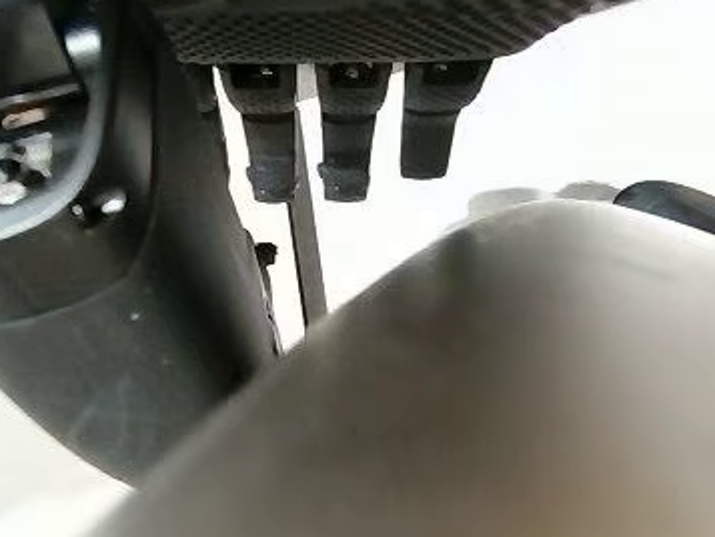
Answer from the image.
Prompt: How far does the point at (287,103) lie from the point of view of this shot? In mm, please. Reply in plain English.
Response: The range from the camera to the point at (287,103) is 136 millimetres.

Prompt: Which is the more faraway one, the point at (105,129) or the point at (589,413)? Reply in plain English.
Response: Between the point at (105,129) and the point at (589,413), the object deeper in the scene is the point at (589,413).

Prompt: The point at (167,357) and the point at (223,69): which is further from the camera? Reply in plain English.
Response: Out of the point at (167,357) and the point at (223,69), the one further from the camera is the point at (223,69).

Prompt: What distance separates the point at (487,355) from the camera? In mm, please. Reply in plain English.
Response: Measured from the camera, the point at (487,355) is 122 millimetres away.

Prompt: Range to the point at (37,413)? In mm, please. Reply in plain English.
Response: The point at (37,413) sits 71 millimetres from the camera.

